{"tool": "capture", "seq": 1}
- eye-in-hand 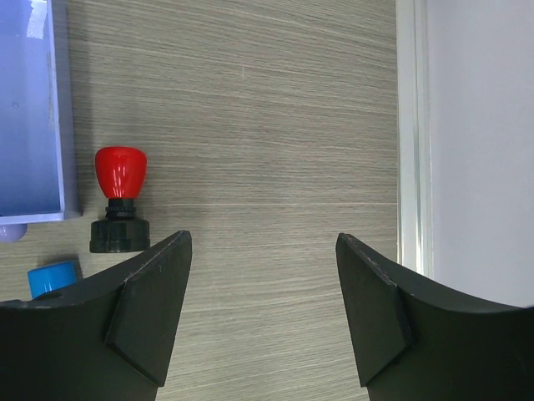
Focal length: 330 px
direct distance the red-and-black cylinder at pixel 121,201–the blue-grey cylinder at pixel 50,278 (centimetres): 6.8
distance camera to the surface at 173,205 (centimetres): 27.3
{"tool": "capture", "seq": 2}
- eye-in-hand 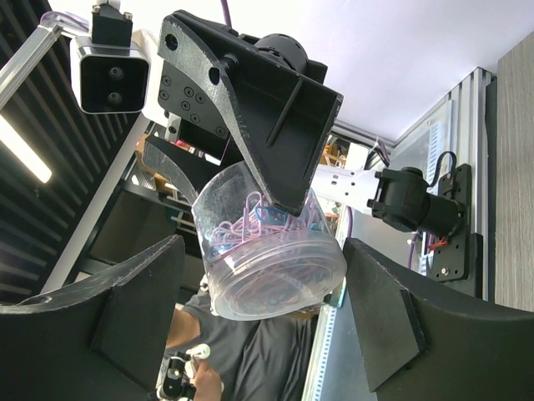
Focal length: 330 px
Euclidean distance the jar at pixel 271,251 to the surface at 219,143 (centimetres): 12.9
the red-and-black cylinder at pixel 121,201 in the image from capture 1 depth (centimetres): 23.4
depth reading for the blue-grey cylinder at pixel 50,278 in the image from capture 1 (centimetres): 21.9
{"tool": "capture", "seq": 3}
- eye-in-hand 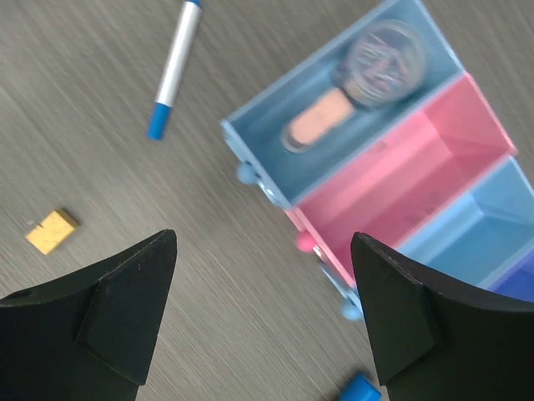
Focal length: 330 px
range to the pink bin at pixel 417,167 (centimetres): 31.3
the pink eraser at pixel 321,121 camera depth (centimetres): 25.7
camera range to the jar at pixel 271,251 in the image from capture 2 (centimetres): 11.8
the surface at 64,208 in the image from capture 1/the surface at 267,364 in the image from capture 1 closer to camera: surface at 64,208 in the image from capture 1
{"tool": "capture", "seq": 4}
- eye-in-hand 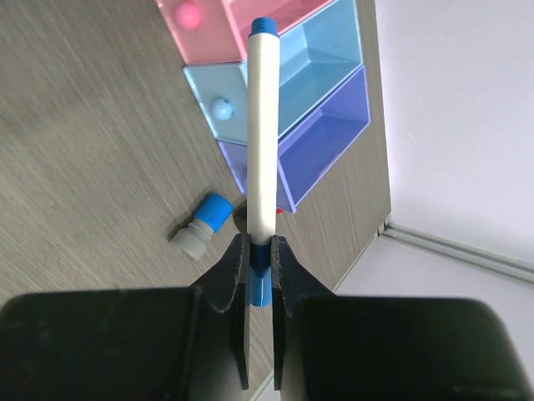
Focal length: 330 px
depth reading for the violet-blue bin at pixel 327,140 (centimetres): 39.2
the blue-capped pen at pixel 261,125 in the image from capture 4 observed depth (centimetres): 13.2
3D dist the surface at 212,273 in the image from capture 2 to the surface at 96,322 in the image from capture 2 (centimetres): 6.1
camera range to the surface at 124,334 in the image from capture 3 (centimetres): 9.7
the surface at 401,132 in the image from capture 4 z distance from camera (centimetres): 59.4
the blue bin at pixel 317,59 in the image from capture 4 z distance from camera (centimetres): 38.3
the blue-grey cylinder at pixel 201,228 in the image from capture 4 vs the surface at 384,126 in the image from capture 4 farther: surface at 384,126 in the image from capture 4
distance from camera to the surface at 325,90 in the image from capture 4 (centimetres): 32.6
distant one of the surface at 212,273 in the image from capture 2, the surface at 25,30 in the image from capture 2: surface at 25,30 in the image from capture 2
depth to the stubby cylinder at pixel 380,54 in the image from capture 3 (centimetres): 25.6
